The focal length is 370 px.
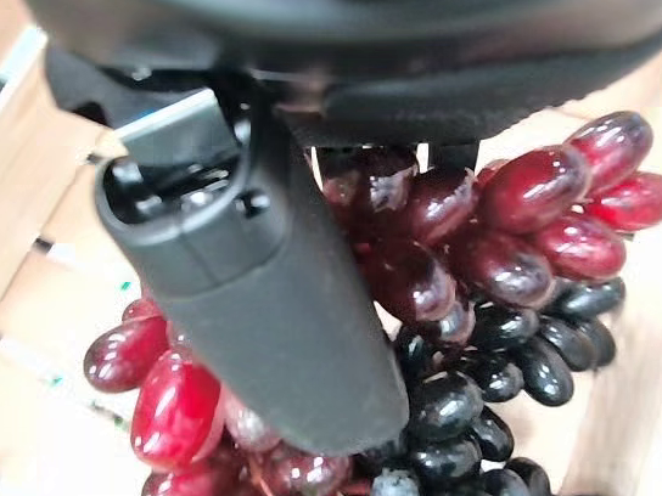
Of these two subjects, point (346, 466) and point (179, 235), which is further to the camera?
point (346, 466)

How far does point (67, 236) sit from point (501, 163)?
0.765 feet

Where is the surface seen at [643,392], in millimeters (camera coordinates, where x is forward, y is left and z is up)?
(118, -105, -48)

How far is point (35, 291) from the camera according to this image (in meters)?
0.214

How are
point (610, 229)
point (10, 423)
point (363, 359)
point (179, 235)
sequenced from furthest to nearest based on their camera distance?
point (10, 423)
point (610, 229)
point (363, 359)
point (179, 235)

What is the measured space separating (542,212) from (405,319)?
0.042m

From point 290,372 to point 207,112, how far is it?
0.042 m

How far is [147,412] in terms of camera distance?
0.078 meters

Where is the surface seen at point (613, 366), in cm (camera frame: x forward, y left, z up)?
(13.4, -10.7, -4.5)

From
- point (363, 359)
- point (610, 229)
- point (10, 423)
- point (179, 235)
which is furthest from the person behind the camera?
point (10, 423)

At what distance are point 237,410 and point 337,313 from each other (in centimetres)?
3.7

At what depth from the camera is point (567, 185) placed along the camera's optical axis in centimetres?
8.5

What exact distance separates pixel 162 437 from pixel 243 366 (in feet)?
0.110

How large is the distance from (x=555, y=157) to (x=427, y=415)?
7.5 cm

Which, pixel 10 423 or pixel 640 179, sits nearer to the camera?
pixel 640 179

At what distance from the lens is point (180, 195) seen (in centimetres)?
5.6

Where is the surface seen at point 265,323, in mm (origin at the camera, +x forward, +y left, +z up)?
(55, 10, -11)

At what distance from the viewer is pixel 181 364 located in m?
0.080

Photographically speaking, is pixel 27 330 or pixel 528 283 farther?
pixel 27 330

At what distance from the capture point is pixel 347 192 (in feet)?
0.287

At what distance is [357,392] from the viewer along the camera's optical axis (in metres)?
0.072

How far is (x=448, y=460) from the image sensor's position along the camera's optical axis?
0.333ft

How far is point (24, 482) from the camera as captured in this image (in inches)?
7.39
